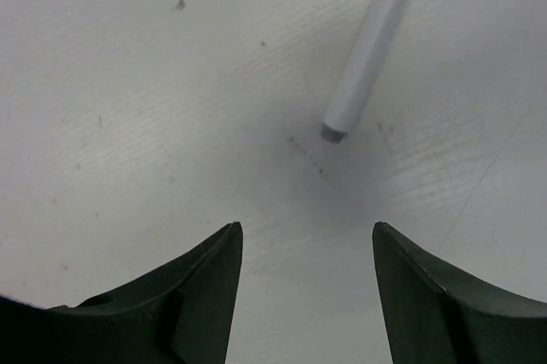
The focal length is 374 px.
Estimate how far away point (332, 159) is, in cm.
18.4
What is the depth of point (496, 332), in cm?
5.4
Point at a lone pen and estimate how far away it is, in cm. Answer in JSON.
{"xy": [374, 44], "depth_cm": 16.8}
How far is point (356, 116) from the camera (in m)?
0.178
